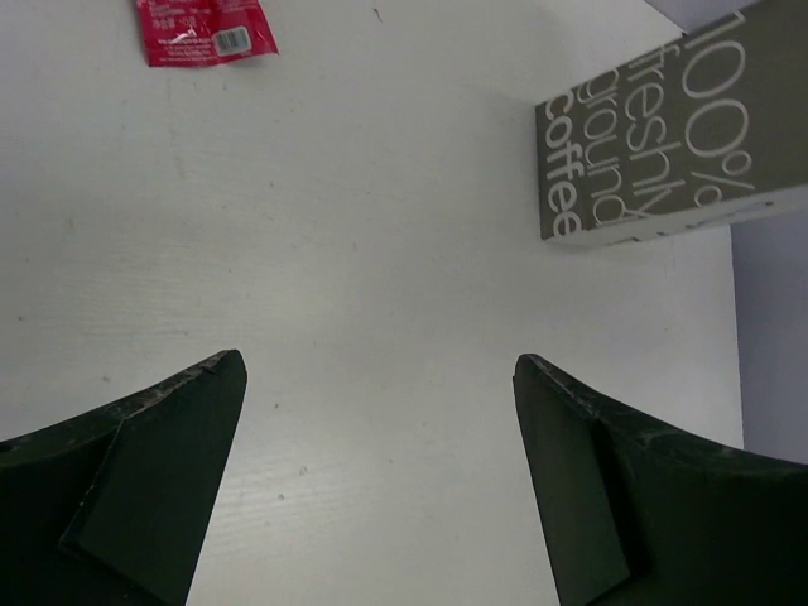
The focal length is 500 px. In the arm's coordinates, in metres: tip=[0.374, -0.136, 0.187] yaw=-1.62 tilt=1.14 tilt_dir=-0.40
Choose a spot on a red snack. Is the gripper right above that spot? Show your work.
Red snack: at (186, 32)
Spot straight below the gripper: (213, 369)
Offset right in the picture ≈ -0.030 m
Offset up in the picture ≈ 0.189 m
Picture right, in the arm's axes = (cos(yaw), sin(yaw)) = (cos(-1.62), sin(-1.62)) = (-0.049, -0.999)
Picture up, in the arm's axes = (-sin(yaw), cos(yaw)) = (0.999, -0.049)
Move = offset right * picture right + offset up * picture up = -0.030 * (-0.049, -0.999) + 0.189 * (0.999, -0.049) = (0.190, 0.021) m
Target = tip + move = (0.374, -0.136) + (0.190, 0.021) = (0.564, -0.115) m
Distance to move = sqrt(0.190^2 + 0.021^2) = 0.191 m
Lined up (within 0.02 m)? 0.191 >= 0.02, so no
